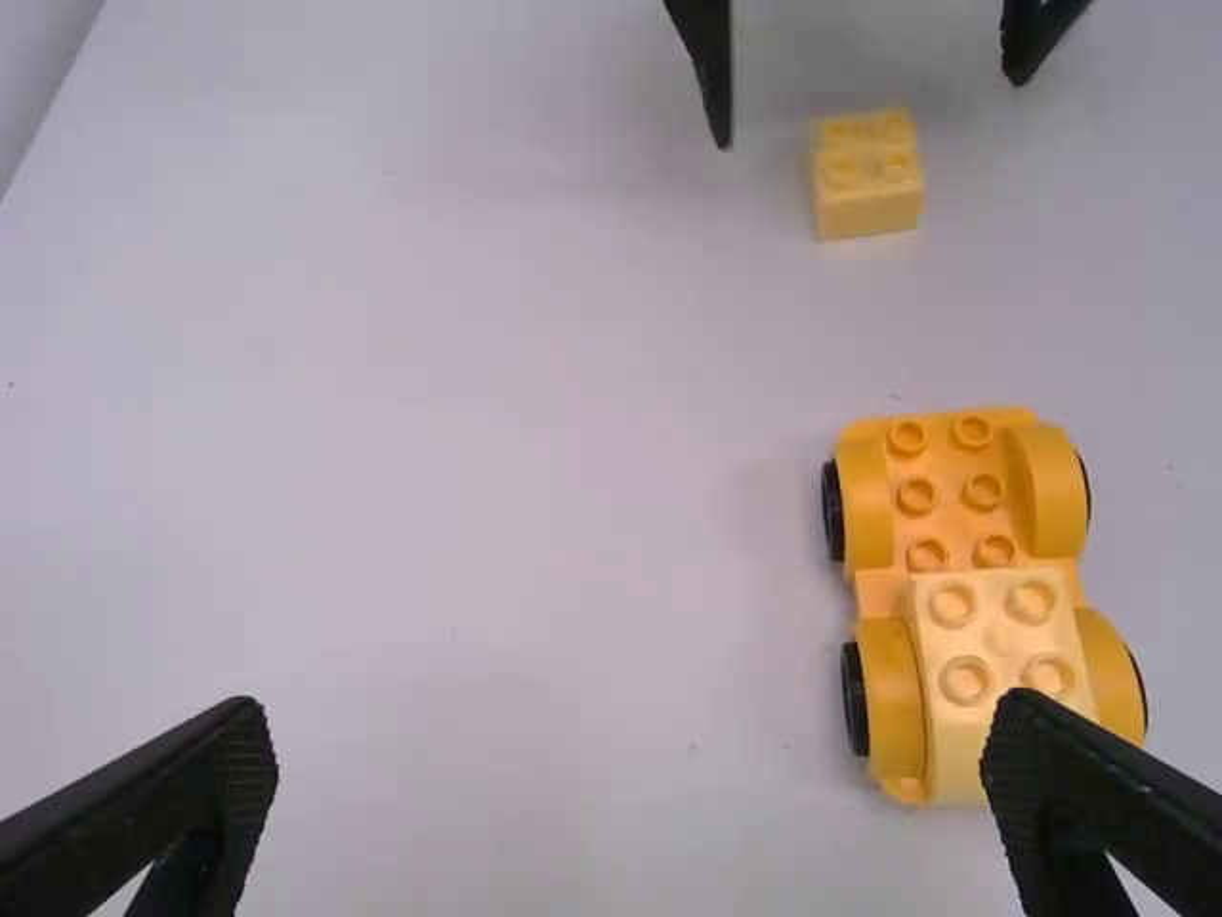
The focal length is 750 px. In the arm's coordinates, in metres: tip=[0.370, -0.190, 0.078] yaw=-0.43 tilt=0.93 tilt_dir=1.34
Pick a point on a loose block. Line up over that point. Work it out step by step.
Loose block: at (869, 176)
Spot straight below the gripper: (745, 780)
Error right in the image ≈ 0.056 m
Error up in the image ≈ 0.174 m
Image right, in the arm's axes = (cos(yaw), sin(yaw)) = (cos(-0.43), sin(-0.43)) = (0.909, -0.417)
Image up, in the arm's axes = (-sin(yaw), cos(yaw)) = (0.417, 0.909)
Move = error right · image right + error up · image up = 0.056 · (0.909, -0.417) + 0.174 · (0.417, 0.909) = (0.123, 0.135) m
New position = tip + move = (0.370, -0.190) + (0.123, 0.135) = (0.493, -0.055) m
Length of the move = √(0.123² + 0.135²) = 0.183 m
Already lined up (within 0.02 m)? 0.183 ≥ 0.02, so no
